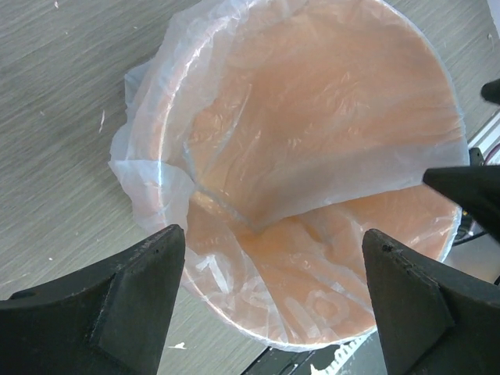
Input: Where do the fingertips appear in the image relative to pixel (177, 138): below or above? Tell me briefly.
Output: In the image, the fingertips are below pixel (177, 138).
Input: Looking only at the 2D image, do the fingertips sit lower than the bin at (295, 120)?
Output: Yes.
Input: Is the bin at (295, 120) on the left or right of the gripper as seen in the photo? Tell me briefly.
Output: Pretty sure it's right.
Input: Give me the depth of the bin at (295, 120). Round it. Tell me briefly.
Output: 34 centimetres from the camera.
